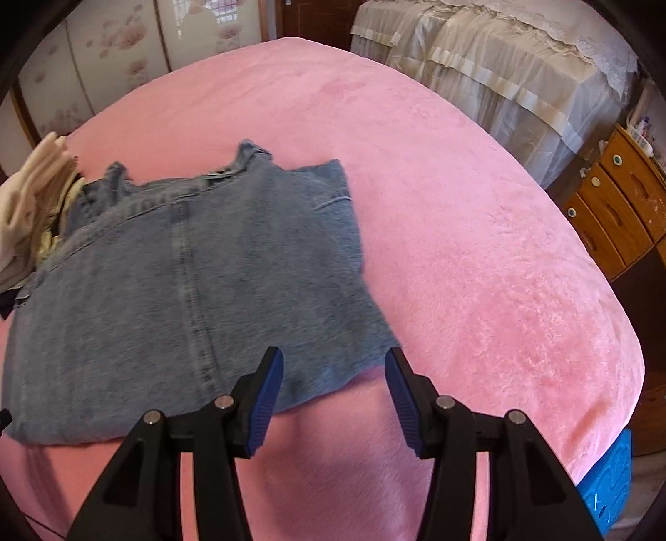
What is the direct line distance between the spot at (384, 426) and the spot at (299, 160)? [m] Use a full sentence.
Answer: The segment joining the spot at (384, 426) and the spot at (299, 160) has a length of 0.265 m.
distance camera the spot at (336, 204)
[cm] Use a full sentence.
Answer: The spot at (336, 204) sits 21.3 cm from the camera.
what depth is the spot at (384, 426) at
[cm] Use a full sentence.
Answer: Along the camera's viewing axis, the spot at (384, 426) is 14.4 cm out.
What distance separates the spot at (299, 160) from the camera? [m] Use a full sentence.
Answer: The camera sees the spot at (299, 160) at a depth of 0.258 m.
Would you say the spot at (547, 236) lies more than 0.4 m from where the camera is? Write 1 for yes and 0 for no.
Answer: 0
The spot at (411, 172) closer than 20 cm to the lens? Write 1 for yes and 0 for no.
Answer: 0
